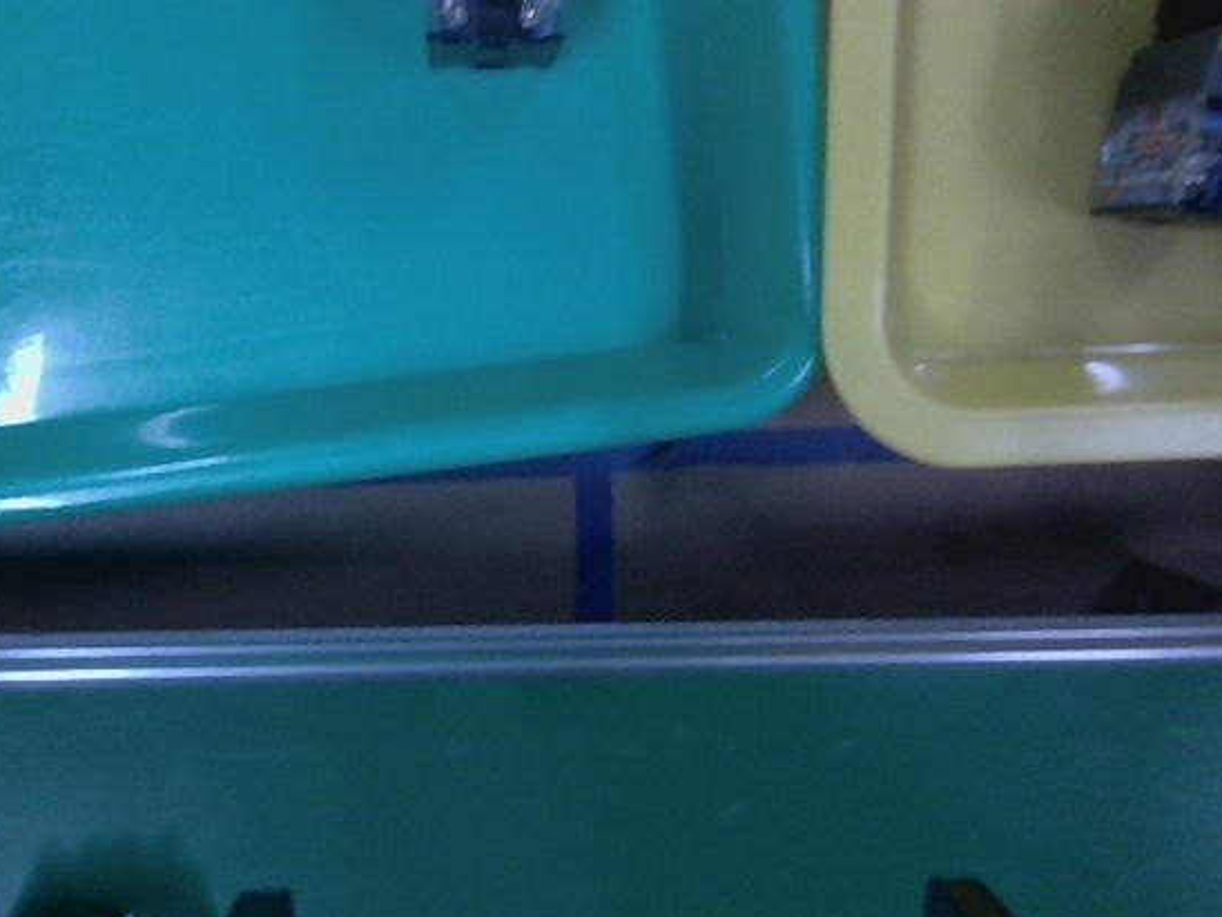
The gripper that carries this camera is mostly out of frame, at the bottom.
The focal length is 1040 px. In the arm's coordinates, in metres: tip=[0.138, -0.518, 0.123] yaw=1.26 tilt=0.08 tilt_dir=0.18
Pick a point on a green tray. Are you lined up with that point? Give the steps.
Green tray: at (143, 251)
Spot straight below the gripper: (573, 761)
Gap right in the picture ≈ -0.100 m
Gap up in the picture ≈ 0.111 m
Picture right, in the arm's axes = (cos(yaw), sin(yaw)) = (cos(1.26), sin(1.26)) = (0.306, 0.952)
Picture up, in the arm's axes = (-sin(yaw), cos(yaw)) = (-0.952, 0.306)
Move = gap right × picture right + gap up × picture up = -0.100 × (0.306, 0.952) + 0.111 × (-0.952, 0.306) = (-0.136, -0.061) m
Goal = tip + move = (0.138, -0.518) + (-0.136, -0.061) = (0.002, -0.579) m
Distance to move = √((-0.136)² + (-0.061)²) = 0.149 m
Lined up (within 0.02 m)? 0.149 ≥ 0.02, so no
